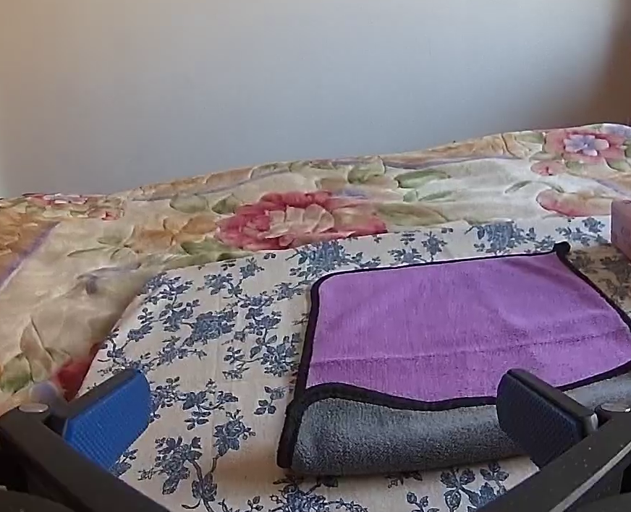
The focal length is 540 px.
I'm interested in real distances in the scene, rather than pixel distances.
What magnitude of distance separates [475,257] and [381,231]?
19.1cm

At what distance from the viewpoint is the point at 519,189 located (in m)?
0.844

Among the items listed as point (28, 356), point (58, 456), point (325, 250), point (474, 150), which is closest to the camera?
point (58, 456)

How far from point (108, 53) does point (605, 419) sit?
1848 millimetres

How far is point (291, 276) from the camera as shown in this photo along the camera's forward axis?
60.9 cm

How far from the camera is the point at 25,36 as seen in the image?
157.7 centimetres

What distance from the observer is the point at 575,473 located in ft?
0.235

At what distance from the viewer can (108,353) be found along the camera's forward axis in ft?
1.575

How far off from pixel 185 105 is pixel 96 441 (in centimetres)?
173.6

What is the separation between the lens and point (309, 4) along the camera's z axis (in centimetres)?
159.7

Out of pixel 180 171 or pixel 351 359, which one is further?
pixel 180 171

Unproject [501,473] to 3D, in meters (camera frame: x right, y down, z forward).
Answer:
(0.111, 0.131, 0.293)

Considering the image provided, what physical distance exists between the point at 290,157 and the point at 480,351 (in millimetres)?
1458

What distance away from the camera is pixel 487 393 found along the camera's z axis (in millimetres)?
362

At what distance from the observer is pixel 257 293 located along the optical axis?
22.57 inches

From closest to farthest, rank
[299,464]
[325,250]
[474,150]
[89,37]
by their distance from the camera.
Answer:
[299,464]
[325,250]
[474,150]
[89,37]

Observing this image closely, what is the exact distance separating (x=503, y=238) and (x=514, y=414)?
1.787 feet

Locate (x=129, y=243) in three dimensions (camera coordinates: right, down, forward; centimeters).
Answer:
(-29.3, -1.9, 81.5)

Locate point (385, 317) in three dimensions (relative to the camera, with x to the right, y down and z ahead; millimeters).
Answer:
(63, 55, 485)

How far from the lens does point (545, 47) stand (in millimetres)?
1650

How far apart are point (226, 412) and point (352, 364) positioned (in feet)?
0.342

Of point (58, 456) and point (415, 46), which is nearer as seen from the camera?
point (58, 456)

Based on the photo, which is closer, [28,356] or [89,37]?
[28,356]
